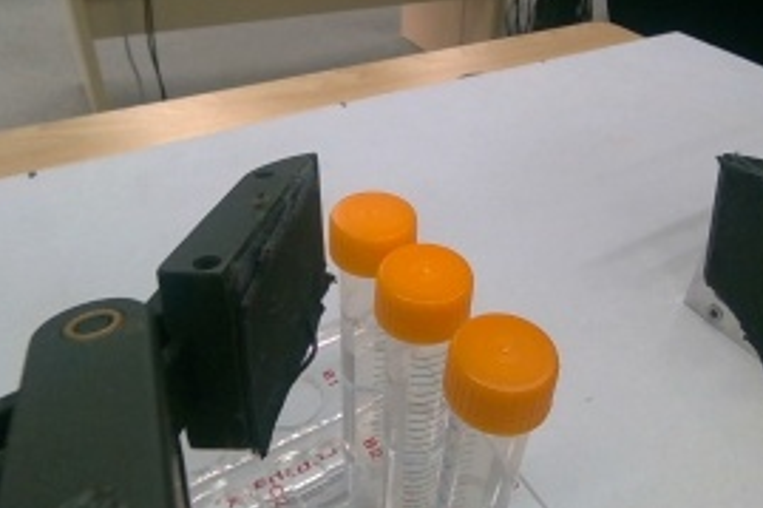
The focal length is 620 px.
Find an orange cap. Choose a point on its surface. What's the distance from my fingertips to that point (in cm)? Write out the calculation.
Where the fingertips would meet: at (508, 198), depth ~ 11.2 cm
Orange cap: at (500, 364), depth ~ 11.2 cm
Forward = object depth - fingertip depth = 11.2 - 11.2 = 0.0 cm
Right of the fingertips ~ -0.1 cm
Down from the fingertips ~ 3.0 cm
Distance = sqrt(forward**2 + right**2 + down**2) = sqrt(0.0**2 + (-0.1)**2 + 3.0**2) = 3.0 cm
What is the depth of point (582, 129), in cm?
46.0
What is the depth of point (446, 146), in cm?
42.2
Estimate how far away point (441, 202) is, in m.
0.364
